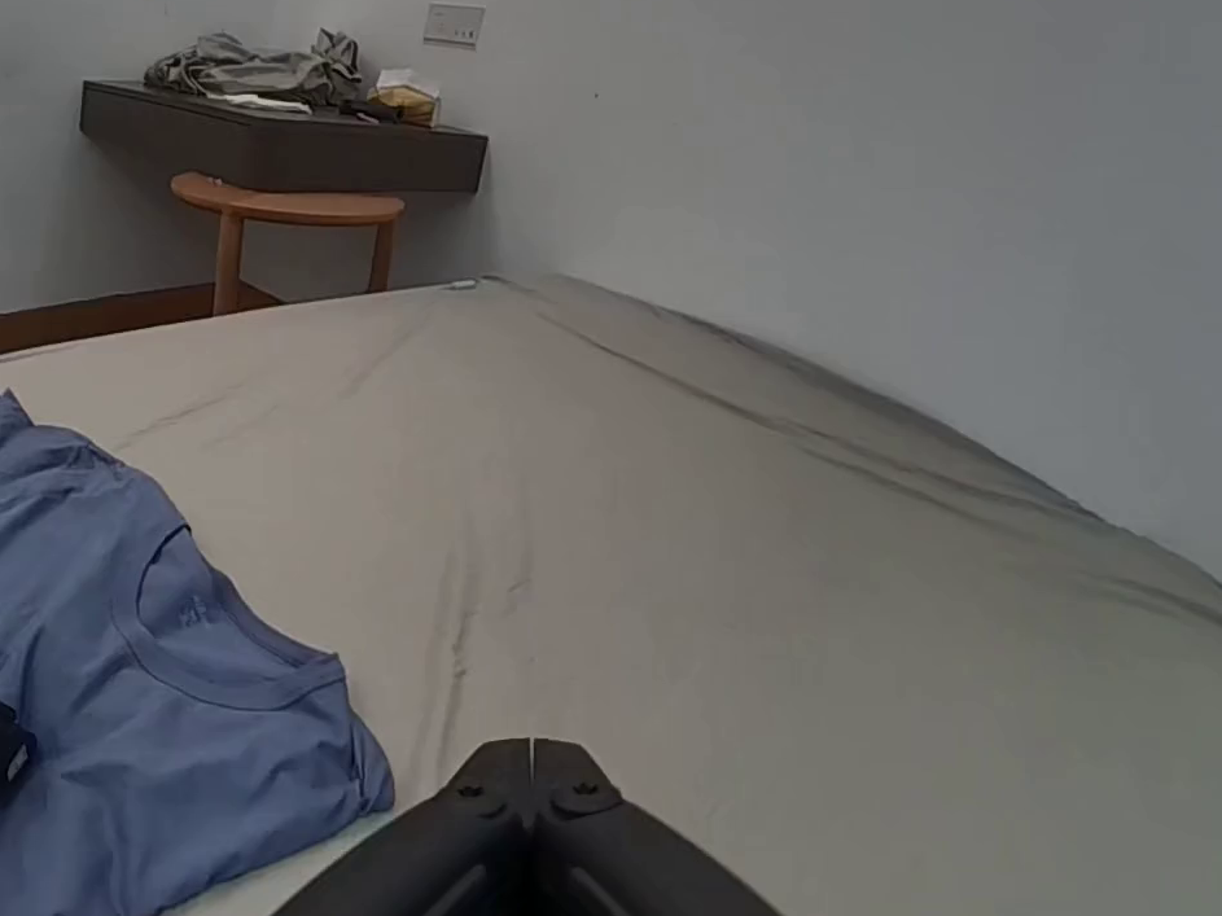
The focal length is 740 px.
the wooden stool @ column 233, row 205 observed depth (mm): 1102
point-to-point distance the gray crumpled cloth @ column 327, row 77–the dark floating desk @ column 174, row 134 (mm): 409
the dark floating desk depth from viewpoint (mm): 1341
